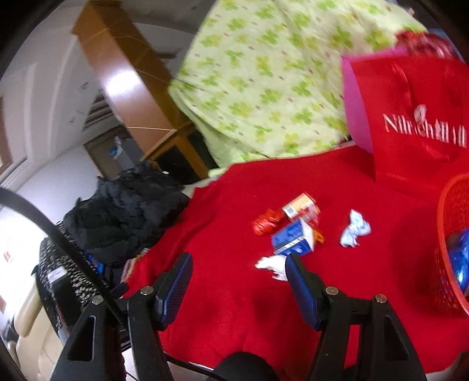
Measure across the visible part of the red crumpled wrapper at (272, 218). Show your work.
Actual size ≈ 10.4 cm
Endpoints: (255, 234), (282, 210)
Size in the image = √((282 − 255)² + (234 − 210)²) = 36 px
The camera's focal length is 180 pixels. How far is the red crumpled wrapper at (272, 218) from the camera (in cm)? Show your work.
Distance = focal length × actual size / size in the image = 180 × 10.4 / 36 = 52.0 cm
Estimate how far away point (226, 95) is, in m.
0.985
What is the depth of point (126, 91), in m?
0.922
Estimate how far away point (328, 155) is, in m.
0.671
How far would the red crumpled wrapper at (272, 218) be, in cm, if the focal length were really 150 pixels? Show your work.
Distance = focal length × actual size / size in the image = 150 × 10.4 / 36 = 43.3 cm
